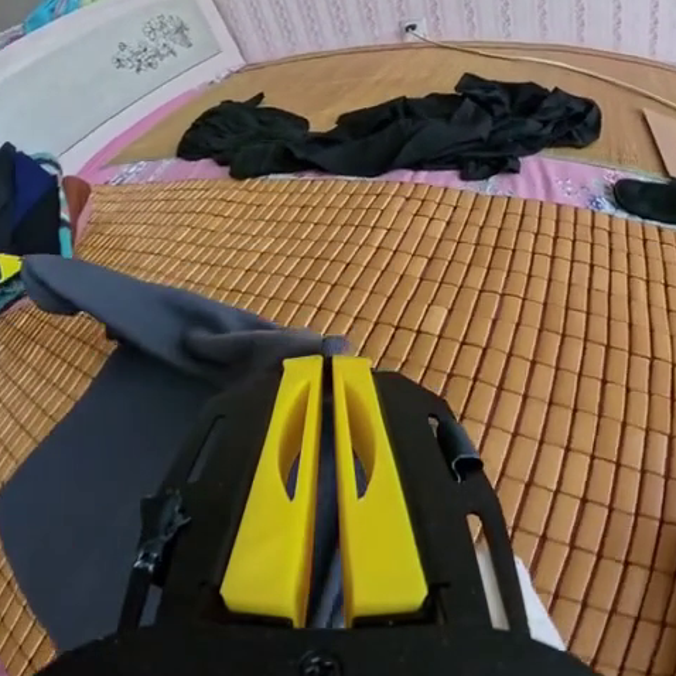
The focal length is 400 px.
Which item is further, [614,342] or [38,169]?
[38,169]

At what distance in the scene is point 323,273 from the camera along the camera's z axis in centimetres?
47.8

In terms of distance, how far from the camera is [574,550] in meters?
0.236

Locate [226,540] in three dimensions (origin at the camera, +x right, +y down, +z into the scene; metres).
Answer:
(-0.020, 0.036, 0.064)

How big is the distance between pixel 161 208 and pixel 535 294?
2.216 feet

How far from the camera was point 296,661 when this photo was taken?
1.68 inches

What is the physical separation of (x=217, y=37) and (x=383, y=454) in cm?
189.0

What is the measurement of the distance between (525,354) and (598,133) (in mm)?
523

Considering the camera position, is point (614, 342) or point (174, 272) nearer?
point (614, 342)

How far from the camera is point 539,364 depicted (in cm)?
33.9

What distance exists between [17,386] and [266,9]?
64.26 inches

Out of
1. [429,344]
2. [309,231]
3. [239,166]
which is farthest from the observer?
[239,166]

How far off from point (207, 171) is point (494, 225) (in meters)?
0.603

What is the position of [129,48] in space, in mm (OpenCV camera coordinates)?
(-724, -1045, 1090)

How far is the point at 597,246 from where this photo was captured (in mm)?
411

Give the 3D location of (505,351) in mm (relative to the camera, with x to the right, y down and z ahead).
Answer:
(156, 11, 354)

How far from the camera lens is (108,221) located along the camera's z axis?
766 mm

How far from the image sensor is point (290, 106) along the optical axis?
0.928 m

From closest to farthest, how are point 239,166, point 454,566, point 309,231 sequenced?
point 454,566
point 309,231
point 239,166

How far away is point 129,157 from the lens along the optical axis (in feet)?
3.404

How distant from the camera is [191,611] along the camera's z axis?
2.03 inches

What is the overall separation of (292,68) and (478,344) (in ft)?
4.298

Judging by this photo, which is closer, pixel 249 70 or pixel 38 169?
pixel 38 169
